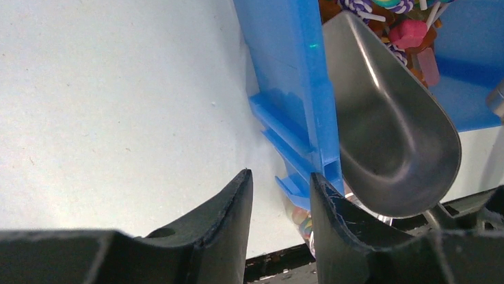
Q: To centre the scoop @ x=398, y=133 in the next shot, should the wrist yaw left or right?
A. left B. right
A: B
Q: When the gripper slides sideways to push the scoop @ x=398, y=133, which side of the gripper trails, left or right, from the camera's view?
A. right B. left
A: B
